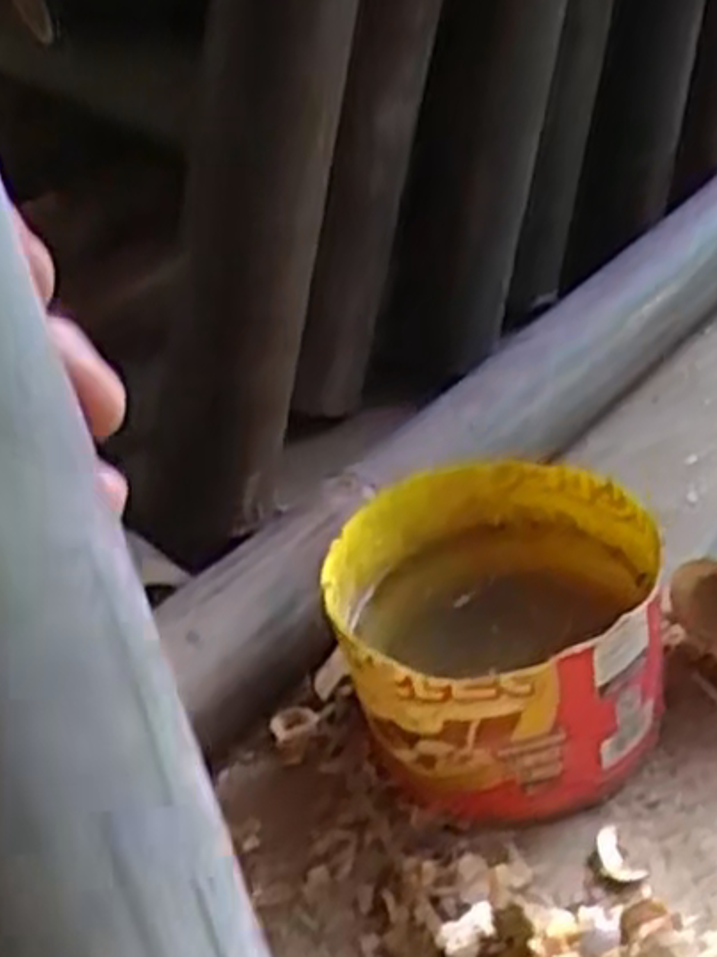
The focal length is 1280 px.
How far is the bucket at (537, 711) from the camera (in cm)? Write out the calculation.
Opposite edges: (501, 458), (501, 821)
Real span ≈ 17.6 cm
Span in the image = 821 − 458 = 363 px
Depth = focal length × real span / span in the image = 1280 × 17.6 / 363 = 62.1 cm
